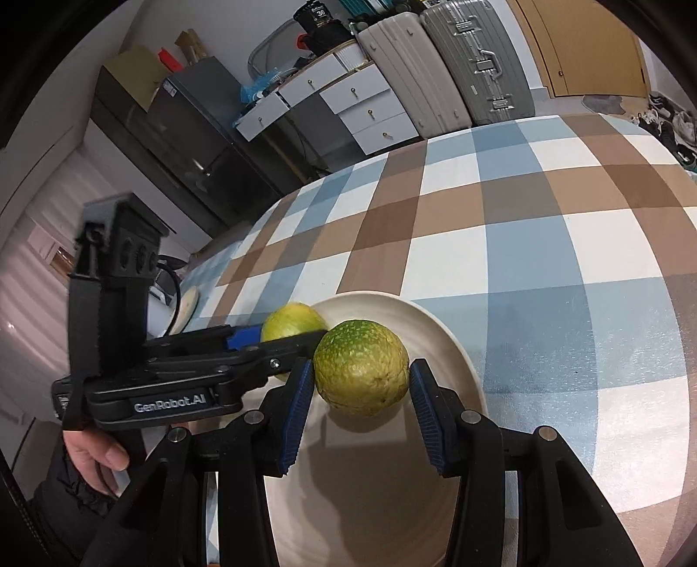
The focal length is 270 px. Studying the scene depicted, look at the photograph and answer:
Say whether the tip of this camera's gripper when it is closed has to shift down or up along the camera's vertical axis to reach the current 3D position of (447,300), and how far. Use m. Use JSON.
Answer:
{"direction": "up", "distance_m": 0.037}

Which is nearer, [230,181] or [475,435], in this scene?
[475,435]

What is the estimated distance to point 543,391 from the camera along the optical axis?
0.113 metres

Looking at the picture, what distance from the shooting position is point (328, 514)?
0.130 meters

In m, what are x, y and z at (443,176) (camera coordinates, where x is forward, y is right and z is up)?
(0.270, 0.094, 0.142)

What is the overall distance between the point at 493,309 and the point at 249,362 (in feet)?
0.490

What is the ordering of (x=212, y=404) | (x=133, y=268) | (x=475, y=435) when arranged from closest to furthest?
(x=475, y=435)
(x=133, y=268)
(x=212, y=404)

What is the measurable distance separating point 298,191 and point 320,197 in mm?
128

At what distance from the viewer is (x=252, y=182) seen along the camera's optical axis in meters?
1.860

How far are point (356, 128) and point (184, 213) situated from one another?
2.293 m

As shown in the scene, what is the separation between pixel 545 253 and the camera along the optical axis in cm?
15.4

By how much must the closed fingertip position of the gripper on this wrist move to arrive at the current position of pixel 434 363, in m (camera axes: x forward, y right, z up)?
(0.017, 0.041, 0.001)

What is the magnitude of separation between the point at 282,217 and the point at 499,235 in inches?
15.83

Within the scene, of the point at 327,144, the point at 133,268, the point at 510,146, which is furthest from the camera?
the point at 327,144

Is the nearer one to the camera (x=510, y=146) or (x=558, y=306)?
(x=558, y=306)

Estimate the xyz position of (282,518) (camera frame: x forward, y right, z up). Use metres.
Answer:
(0.139, -0.057, -0.156)

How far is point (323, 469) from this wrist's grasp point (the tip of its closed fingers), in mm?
83

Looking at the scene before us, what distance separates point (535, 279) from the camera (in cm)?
15.0

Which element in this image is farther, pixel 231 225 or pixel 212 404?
pixel 231 225

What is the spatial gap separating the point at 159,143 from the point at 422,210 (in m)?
2.677

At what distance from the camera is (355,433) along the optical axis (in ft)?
0.512

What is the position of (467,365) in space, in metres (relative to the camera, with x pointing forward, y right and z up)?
(0.119, 0.051, -0.031)

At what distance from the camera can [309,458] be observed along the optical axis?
162mm

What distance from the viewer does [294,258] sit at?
34.4 centimetres

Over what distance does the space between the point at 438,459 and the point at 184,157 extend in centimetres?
264.4

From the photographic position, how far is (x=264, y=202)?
2.044 metres

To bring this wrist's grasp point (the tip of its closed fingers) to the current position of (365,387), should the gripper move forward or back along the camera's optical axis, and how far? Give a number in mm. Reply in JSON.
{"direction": "back", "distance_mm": 25}
